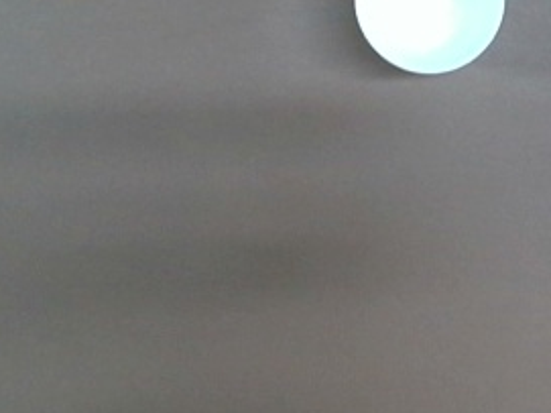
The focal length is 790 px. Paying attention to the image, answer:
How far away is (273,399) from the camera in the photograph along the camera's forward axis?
0.531 meters

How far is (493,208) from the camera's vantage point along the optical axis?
48.0cm

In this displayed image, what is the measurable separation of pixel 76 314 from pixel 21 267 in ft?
0.150

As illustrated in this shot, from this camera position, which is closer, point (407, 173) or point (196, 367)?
point (407, 173)

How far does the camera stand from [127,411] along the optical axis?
1.810 feet

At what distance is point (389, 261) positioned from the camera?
0.499 m

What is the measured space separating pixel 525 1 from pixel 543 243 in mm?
151

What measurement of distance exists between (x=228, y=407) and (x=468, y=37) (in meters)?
0.286

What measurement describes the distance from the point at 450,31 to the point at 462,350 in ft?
0.671

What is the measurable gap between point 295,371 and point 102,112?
204 millimetres

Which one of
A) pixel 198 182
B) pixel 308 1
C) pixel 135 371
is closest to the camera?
pixel 308 1

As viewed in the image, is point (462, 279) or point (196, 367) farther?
point (196, 367)

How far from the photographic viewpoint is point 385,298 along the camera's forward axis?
1.654 ft

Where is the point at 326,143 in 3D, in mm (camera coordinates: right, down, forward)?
(32, -39, 492)

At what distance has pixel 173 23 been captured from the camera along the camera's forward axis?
0.495m

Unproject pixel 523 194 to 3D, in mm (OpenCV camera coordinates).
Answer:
(154, -7, 474)

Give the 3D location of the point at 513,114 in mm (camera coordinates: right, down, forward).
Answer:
(146, -56, 466)

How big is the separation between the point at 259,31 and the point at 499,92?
0.151 m

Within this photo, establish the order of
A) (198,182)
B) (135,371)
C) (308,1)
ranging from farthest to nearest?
(135,371), (198,182), (308,1)

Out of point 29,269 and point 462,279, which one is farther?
point 29,269

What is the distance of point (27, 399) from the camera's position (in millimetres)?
563

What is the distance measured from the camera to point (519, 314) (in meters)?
0.490

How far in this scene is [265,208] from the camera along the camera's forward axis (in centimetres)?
50.7
